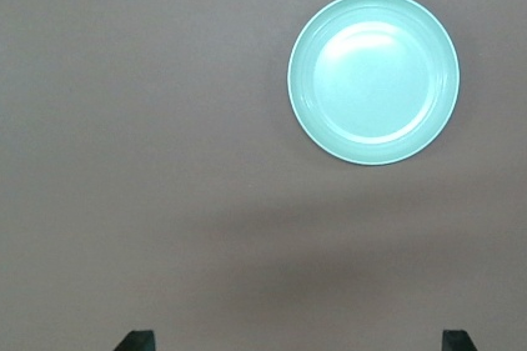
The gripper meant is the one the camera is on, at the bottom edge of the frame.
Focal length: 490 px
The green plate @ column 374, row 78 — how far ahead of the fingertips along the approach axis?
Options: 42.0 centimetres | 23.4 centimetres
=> 42.0 centimetres
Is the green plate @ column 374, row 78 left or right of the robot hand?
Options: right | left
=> right
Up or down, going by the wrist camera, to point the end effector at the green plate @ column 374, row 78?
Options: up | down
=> up
